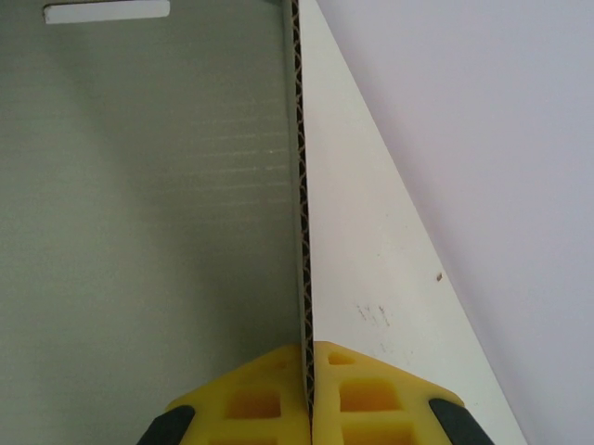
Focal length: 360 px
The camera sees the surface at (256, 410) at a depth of 2.8 in.
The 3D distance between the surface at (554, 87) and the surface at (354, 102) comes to 7.3 in.
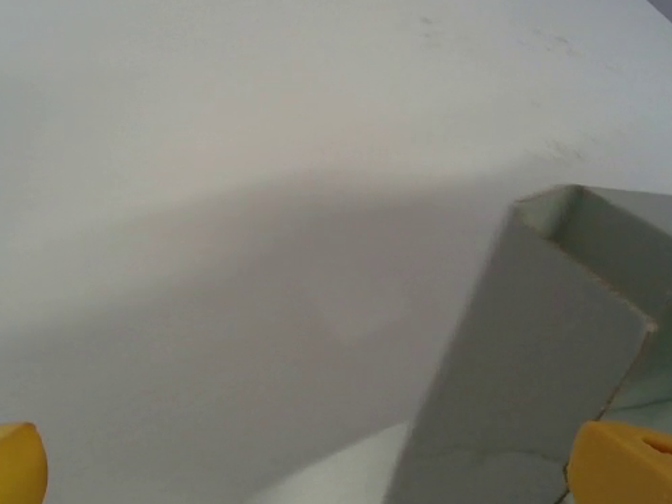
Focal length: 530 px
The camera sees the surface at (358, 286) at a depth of 9.4 in.
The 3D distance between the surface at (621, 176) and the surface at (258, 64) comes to 10.4 in.
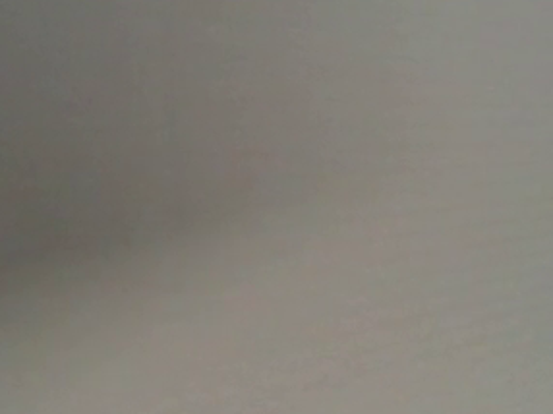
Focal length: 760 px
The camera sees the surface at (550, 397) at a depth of 7.7 in.
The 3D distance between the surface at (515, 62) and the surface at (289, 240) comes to 3.1 in.
